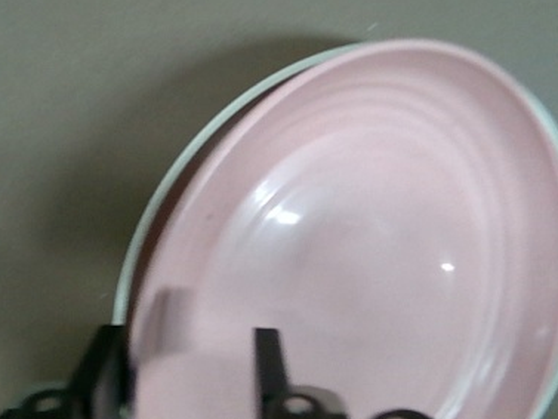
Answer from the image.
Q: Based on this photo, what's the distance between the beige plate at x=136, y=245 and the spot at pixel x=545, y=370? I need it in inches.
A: 6.8 inches
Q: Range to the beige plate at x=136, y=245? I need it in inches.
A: 7.8 inches
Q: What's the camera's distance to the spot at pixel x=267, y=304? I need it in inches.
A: 8.1 inches
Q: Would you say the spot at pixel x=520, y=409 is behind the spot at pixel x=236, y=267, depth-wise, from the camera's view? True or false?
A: true
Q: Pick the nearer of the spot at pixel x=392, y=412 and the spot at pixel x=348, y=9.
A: the spot at pixel x=392, y=412
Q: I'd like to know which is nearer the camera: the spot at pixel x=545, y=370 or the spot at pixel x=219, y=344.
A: the spot at pixel x=219, y=344
